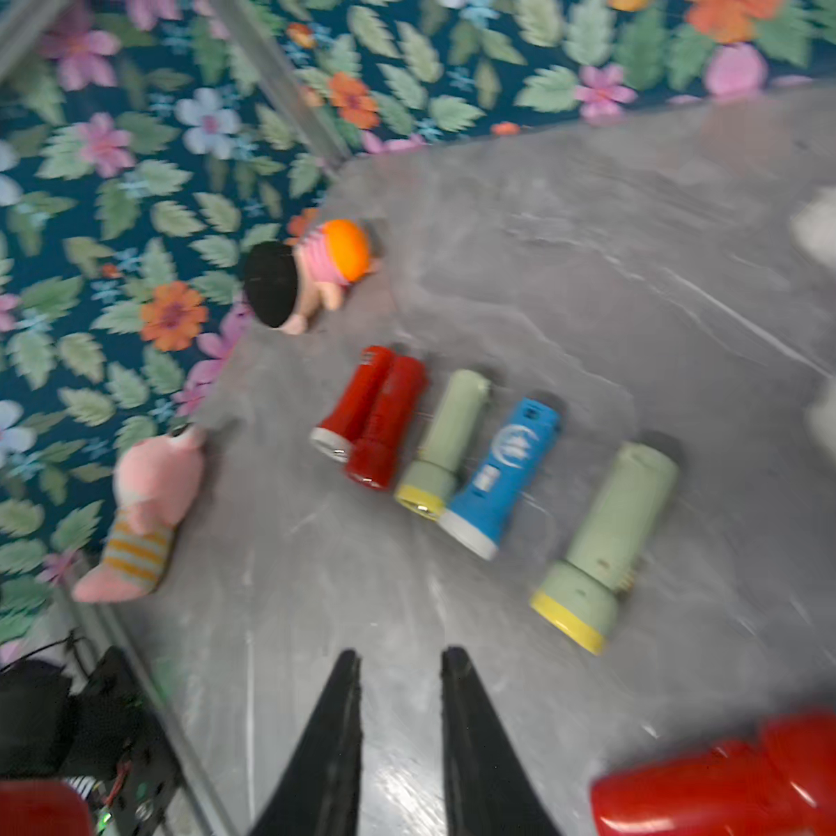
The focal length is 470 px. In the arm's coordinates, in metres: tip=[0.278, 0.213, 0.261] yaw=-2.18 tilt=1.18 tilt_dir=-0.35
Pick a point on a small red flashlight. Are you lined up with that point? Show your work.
Small red flashlight: pixel (341, 428)
Where the gripper would land if lowered vertically: (630, 745)
Offset right in the image ≈ -0.186 m
Offset up in the image ≈ 0.240 m
Image right, in the arm's axes = (cos(yaw), sin(yaw)) = (cos(-2.18), sin(-2.18)) = (-0.572, -0.820)
Image up, in the arm's axes = (-sin(yaw), cos(yaw)) = (0.820, -0.572)
Move = offset right * image right + offset up * image up = -0.186 * (-0.572, -0.820) + 0.240 * (0.820, -0.572) = (0.303, 0.015) m
New position = tip + move = (0.278, 0.213) + (0.303, 0.015) = (0.581, 0.228) m
Distance to move = sqrt(0.303^2 + 0.015^2) = 0.303 m
Lined up (within 0.02 m)? 0.303 >= 0.02, so no
